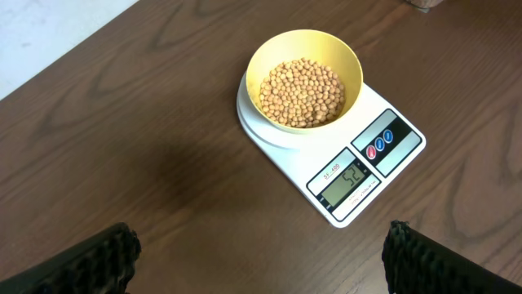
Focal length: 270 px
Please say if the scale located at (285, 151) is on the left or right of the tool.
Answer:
That's right.
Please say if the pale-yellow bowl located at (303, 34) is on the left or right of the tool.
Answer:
That's right.
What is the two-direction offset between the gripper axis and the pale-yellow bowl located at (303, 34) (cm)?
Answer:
Move the gripper 4.6 centimetres right and 5.5 centimetres up.
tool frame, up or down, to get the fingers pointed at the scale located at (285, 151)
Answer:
To aim directly at the scale located at (285, 151), the end effector must shift, in its own frame, down.
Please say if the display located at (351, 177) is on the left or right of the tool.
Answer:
That's right.
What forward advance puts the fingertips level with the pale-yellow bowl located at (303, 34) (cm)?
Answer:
About 25.0 centimetres.
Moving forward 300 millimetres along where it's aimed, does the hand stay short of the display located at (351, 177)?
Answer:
no
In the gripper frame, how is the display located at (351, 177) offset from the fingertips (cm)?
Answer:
In the end effector's own frame, reaching the display located at (351, 177) takes a move of 10.1 centimetres right, 9.0 centimetres down and 18.3 centimetres forward.
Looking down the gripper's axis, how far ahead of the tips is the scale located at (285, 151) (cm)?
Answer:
20.8 centimetres or so.
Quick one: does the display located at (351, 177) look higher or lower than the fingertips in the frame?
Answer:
The display located at (351, 177) is higher in the frame.
